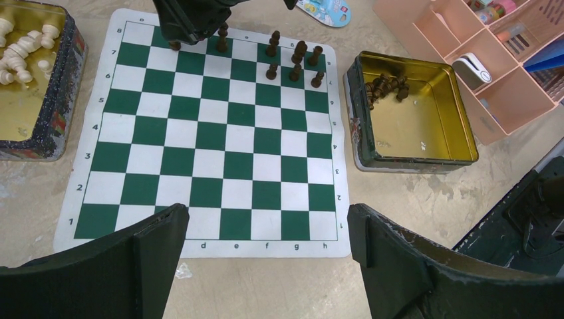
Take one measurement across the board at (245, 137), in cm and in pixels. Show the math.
True size ≈ 33.4 cm
Endpoints: (82, 130), (343, 142)
Size in pixels = √((343 − 82)² + (142 − 130)²) = 261 px
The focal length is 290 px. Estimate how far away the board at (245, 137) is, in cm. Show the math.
Distance = focal length × true size / size in pixels = 290 × 33.4 / 261 = 37.1 cm
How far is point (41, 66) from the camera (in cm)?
31.2
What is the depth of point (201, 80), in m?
0.394
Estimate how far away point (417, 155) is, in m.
0.441
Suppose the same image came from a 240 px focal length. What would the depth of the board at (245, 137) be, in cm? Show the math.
Distance = focal length × true size / size in pixels = 240 × 33.4 / 261 = 30.7 cm
